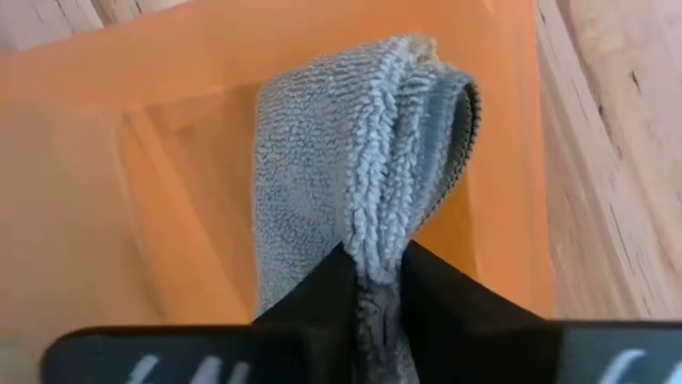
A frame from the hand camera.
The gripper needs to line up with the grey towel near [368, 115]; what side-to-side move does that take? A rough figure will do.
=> It's 4 mm to the left.
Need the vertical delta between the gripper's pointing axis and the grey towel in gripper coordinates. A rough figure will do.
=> Just 42 mm up.
